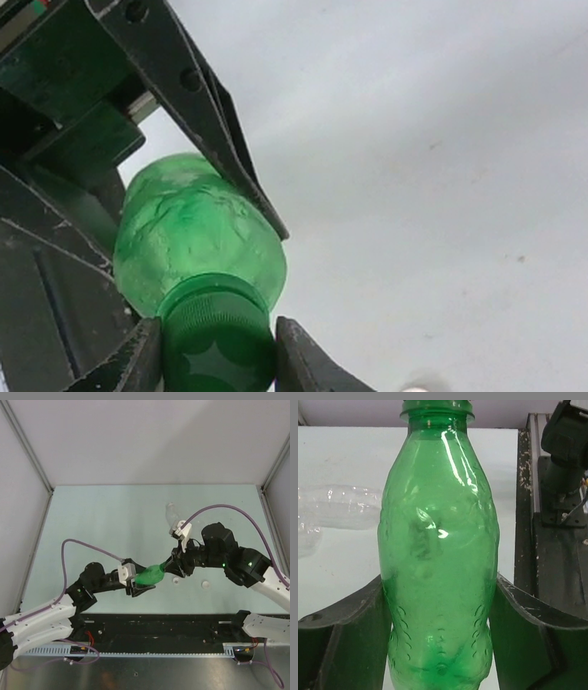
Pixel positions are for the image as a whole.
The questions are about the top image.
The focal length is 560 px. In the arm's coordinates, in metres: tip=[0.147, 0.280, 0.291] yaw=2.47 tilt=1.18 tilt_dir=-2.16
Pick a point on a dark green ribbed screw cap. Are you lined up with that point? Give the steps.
Dark green ribbed screw cap: pixel (217, 358)
Going straight down, the gripper lands at: (218, 331)
Error right in the image ~ 0.003 m
Error up in the image ~ -0.009 m
Image right, in the arm's axes = (cos(yaw), sin(yaw)) = (cos(2.47), sin(2.47)) = (-0.783, 0.622)
Image up, in the arm's axes = (-sin(yaw), cos(yaw)) = (-0.622, -0.783)
Move = error right * image right + error up * image up = 0.003 * (-0.783, 0.622) + (-0.009) * (-0.622, -0.783) = (0.003, 0.009) m
Goal = tip + move = (0.147, 0.280) + (0.003, 0.009) = (0.150, 0.289) m
Distance to move = sqrt(0.003**2 + 0.009**2) = 0.009 m
Lined up (within 0.02 m)? 0.009 < 0.02, so yes
